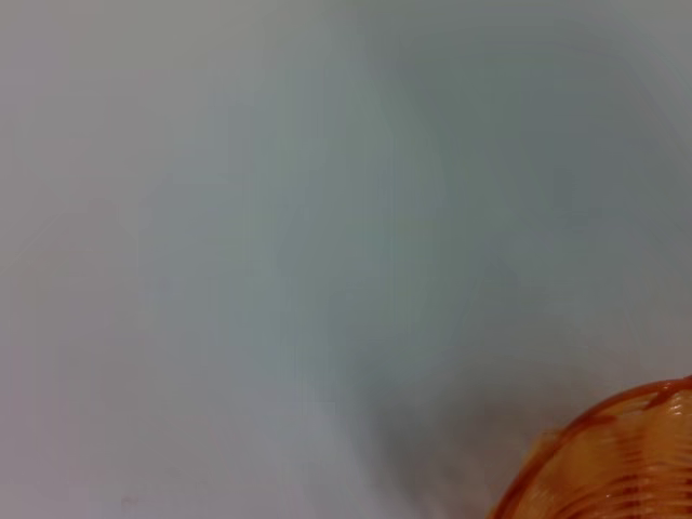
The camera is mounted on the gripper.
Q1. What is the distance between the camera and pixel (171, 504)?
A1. Approx. 20.3 cm.

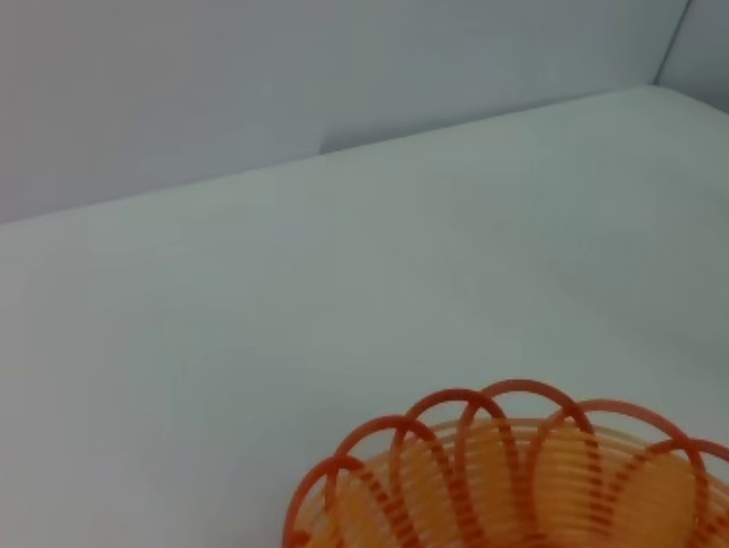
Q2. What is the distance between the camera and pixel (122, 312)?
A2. Approx. 43.1 cm.

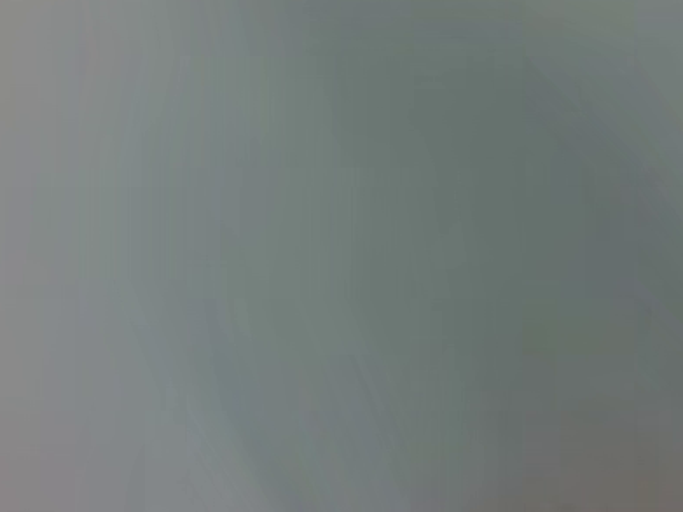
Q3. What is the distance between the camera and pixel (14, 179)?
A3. Approx. 30.6 cm.

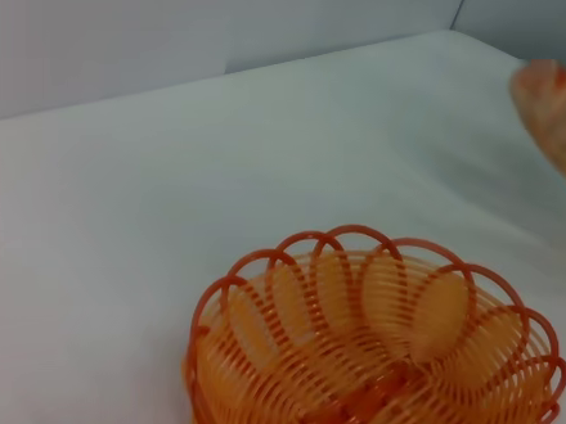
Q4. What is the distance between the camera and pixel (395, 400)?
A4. Approx. 32.8 cm.

